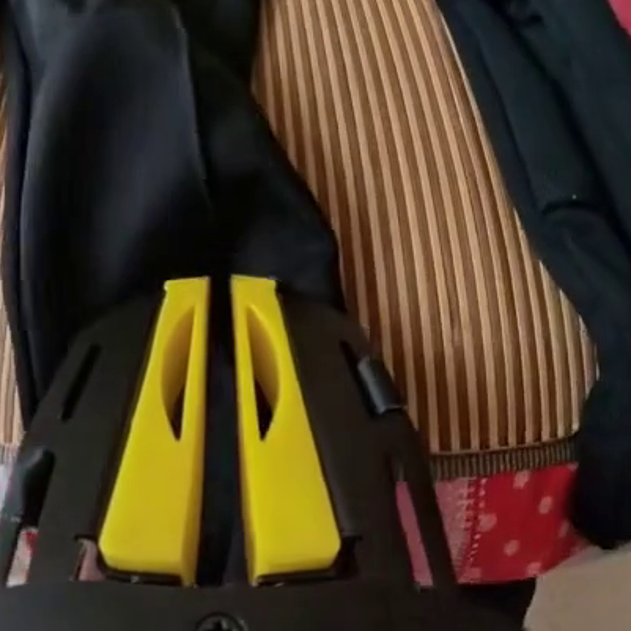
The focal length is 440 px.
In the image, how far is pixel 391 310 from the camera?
17.6 centimetres

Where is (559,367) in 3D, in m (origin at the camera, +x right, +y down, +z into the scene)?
(0.105, 0.022, 0.177)

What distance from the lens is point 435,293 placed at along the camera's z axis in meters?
0.179

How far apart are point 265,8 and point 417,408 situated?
217mm

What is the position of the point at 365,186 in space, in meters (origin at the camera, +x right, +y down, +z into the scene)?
(0.023, -0.055, 0.187)

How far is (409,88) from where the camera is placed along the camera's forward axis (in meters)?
0.197

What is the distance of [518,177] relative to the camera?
0.590 feet

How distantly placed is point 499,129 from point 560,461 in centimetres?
14.5

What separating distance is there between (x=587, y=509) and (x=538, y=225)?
123 mm

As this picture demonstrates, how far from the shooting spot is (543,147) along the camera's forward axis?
170 millimetres

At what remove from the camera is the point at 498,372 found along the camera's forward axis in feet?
0.574

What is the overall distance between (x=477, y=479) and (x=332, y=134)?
0.159 metres

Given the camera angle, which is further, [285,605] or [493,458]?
[493,458]

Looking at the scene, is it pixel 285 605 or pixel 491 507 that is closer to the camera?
pixel 285 605

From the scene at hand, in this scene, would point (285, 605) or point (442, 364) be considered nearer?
point (285, 605)

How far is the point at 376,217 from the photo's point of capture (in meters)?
0.184

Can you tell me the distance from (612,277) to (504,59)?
0.105 m

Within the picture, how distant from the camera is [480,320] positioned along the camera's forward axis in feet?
0.583

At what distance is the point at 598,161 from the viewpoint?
16.4cm

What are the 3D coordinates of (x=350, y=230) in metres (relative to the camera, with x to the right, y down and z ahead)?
(0.015, -0.035, 0.183)

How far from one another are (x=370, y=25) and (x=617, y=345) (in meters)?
0.189
